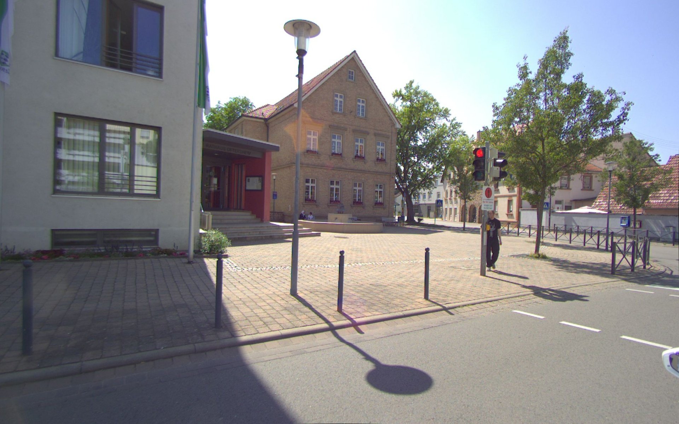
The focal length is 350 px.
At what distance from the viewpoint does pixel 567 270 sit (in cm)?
977

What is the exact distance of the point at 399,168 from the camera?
46671 mm

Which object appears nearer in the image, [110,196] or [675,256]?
[110,196]

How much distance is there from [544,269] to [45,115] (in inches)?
533

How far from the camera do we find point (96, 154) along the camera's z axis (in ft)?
30.2

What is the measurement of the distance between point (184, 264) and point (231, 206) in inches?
450

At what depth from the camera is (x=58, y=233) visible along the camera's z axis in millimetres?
9377

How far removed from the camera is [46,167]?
28.0ft

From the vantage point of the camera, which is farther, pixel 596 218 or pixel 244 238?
pixel 596 218

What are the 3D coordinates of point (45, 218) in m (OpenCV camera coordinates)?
(-7.29, 0.11, 8.55)

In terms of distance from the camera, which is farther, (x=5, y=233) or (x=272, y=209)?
(x=272, y=209)

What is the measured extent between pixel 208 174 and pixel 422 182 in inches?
1138

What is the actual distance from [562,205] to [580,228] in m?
11.6

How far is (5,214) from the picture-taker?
816cm

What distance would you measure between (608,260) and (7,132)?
59.5 feet

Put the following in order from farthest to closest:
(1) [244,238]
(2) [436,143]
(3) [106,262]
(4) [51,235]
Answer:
1. (2) [436,143]
2. (1) [244,238]
3. (4) [51,235]
4. (3) [106,262]

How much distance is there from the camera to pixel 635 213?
95.5ft

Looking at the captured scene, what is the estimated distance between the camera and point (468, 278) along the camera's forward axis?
802 cm

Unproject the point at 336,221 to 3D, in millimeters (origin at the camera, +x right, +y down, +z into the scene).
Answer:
(-328, 422, 21960)

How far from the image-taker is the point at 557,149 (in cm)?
1213

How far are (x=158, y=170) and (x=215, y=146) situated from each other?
6.17 metres

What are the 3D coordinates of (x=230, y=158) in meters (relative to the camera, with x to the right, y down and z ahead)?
(-6.01, -2.92, 18.82)

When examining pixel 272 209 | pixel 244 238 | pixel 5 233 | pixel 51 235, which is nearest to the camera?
pixel 5 233
